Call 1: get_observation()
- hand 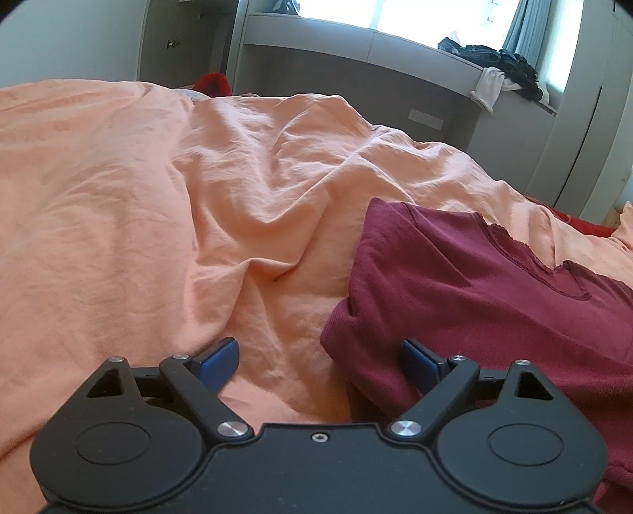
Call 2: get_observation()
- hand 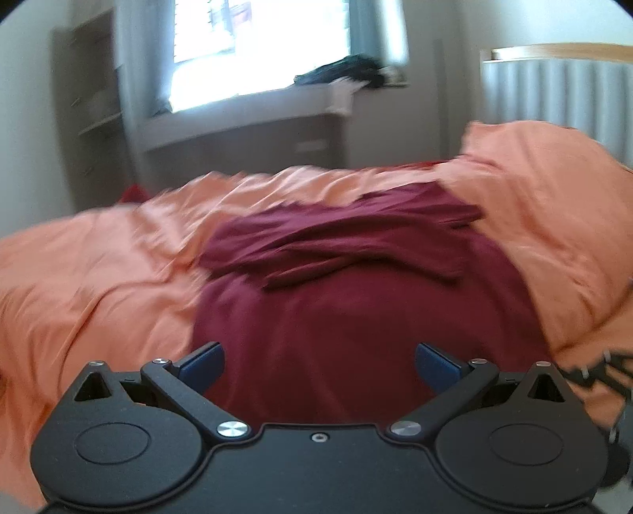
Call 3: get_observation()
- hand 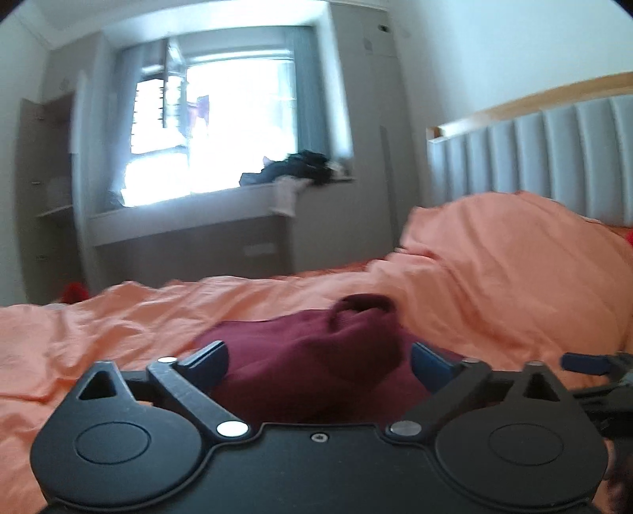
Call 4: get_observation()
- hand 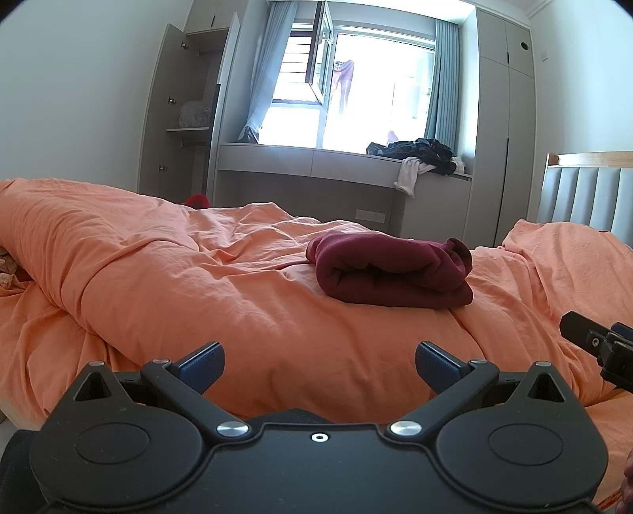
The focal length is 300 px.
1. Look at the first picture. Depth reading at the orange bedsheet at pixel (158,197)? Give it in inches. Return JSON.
{"estimate_in": 8.0}
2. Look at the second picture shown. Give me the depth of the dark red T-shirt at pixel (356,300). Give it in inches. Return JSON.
{"estimate_in": 10.1}
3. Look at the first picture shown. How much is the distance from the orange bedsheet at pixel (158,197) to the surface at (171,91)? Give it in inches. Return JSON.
{"estimate_in": 21.0}
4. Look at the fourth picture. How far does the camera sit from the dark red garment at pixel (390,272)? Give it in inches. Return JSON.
{"estimate_in": 13.2}
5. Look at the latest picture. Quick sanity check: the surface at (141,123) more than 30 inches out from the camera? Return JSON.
{"estimate": true}
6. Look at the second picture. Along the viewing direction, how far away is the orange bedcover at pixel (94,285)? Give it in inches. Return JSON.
{"estimate_in": 12.3}
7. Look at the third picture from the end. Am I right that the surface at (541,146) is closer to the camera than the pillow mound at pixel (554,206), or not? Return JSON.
{"estimate": false}
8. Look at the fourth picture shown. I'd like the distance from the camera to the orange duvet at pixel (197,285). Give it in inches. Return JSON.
{"estimate_in": 12.3}
